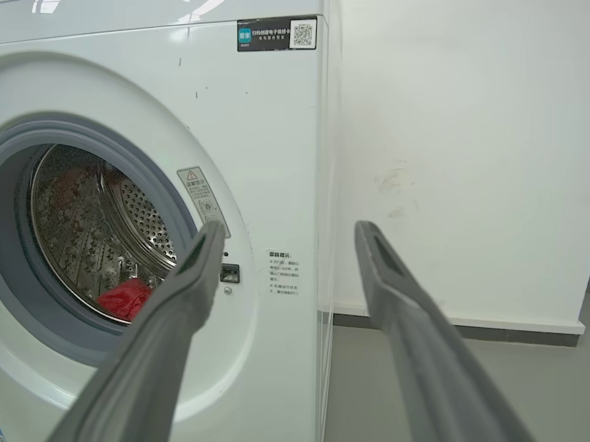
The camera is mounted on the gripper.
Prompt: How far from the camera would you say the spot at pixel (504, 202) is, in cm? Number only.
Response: 85

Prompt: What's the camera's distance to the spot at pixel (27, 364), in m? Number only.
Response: 0.49

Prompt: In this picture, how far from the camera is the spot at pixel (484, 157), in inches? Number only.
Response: 33

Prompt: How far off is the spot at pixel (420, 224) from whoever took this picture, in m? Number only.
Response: 0.91

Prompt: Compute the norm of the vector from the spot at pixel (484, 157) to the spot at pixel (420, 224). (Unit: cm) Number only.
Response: 23

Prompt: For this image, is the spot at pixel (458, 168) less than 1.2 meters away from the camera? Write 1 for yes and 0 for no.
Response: 1

